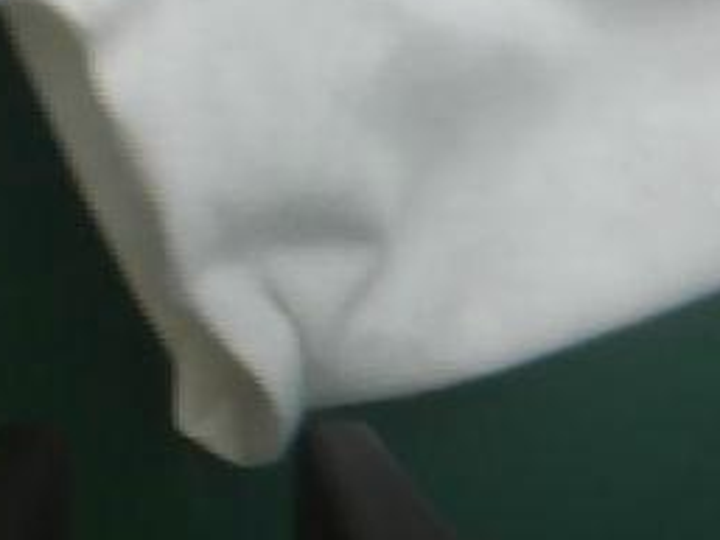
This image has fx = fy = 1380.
Going straight from the surface at (116,334) to the surface at (693,79) covers 8 centimetres.
In this image, the depth of the surface at (522,286) is roughly 17 centimetres.
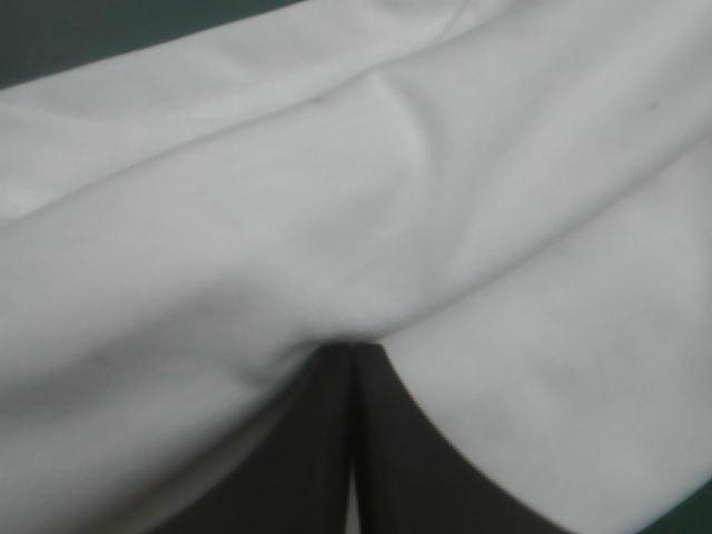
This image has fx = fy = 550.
Going straight from the T-shirt at (334,167) to the surface at (406,338) covers 5 centimetres.
In this image, the depth of the T-shirt at (334,167) is roughly 13 centimetres.
